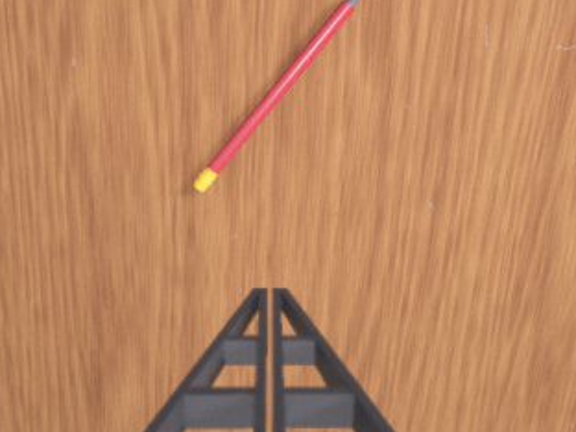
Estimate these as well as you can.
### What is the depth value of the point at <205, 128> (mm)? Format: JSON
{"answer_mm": 305}

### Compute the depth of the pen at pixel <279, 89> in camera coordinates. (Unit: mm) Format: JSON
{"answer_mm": 289}

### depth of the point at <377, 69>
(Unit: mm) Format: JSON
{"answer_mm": 294}

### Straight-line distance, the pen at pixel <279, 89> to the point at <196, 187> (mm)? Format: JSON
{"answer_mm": 74}

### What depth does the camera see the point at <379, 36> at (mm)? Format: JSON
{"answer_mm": 286}

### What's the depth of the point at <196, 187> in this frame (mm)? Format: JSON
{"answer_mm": 312}

